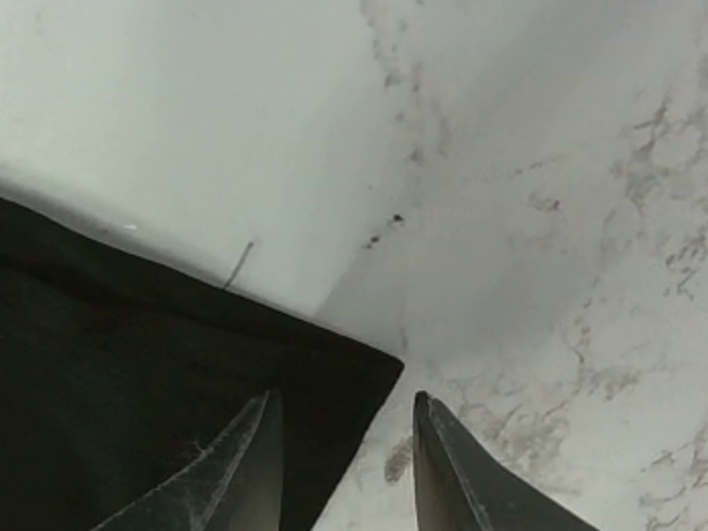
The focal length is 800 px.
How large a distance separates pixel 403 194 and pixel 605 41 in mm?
43

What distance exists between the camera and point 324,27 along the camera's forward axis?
5.10 inches

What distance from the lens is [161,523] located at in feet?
0.285

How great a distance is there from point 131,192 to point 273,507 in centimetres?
5.9

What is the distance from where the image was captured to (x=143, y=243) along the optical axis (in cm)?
14.2

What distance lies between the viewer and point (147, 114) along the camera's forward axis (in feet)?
0.433

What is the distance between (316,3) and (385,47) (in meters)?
0.013

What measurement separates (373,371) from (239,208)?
0.044 metres

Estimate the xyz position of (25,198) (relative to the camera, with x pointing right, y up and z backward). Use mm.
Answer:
(-56, 11, -136)

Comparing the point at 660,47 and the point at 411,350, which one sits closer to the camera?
the point at 660,47

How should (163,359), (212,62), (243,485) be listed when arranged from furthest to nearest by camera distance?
(163,359) → (212,62) → (243,485)

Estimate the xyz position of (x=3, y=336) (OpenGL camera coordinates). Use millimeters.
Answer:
(-64, -13, -144)

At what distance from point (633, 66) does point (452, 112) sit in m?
0.032

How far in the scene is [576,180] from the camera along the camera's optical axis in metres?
0.147

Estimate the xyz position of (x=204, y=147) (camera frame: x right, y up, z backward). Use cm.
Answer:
(-2.5, 2.0, -13.6)

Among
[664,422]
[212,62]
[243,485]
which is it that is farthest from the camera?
[664,422]

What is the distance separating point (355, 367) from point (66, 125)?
0.070 metres

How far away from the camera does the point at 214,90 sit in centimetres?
13.2

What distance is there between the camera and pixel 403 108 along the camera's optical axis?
5.39 inches

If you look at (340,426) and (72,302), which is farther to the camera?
(340,426)

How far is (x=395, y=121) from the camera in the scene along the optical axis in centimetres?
13.8

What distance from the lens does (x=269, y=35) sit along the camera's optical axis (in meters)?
0.129
